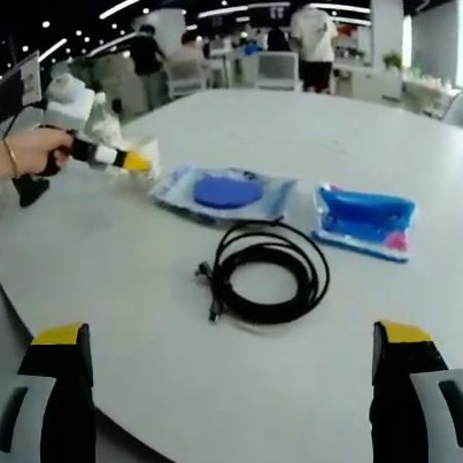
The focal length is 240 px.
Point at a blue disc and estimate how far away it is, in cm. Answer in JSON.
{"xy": [223, 193], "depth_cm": 35.1}
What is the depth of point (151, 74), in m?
2.890
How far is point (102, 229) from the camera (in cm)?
33.4
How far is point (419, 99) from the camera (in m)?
2.247
